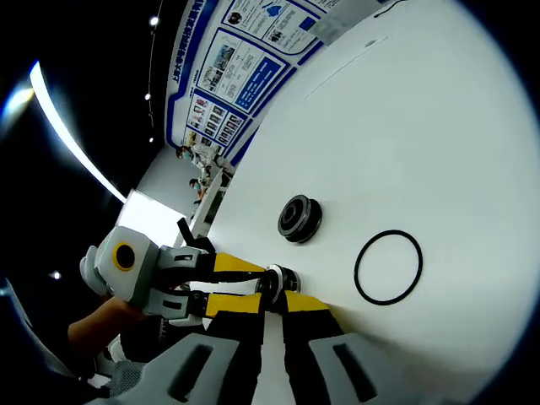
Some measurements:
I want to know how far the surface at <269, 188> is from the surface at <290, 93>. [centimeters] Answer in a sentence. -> Going straight from the surface at <269, 188> to the surface at <290, 93> covers 57 centimeters.
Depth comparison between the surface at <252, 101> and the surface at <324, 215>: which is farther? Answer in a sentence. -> Measured from the camera, the farther of the surface at <252, 101> and the surface at <324, 215> is the surface at <252, 101>.
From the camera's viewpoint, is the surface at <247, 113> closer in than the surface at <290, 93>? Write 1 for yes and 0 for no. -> 0
